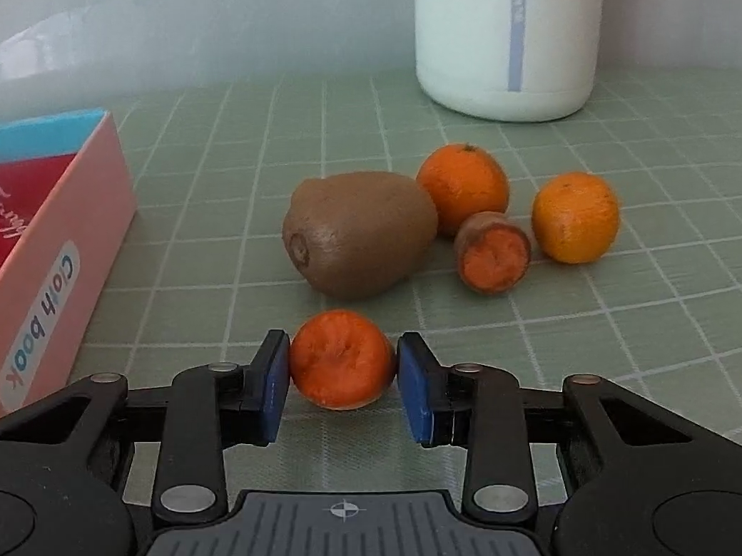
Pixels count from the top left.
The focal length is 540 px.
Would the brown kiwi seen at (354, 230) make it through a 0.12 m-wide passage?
Yep.
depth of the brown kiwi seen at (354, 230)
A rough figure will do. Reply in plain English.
Roughly 0.19 m from the viewpoint.
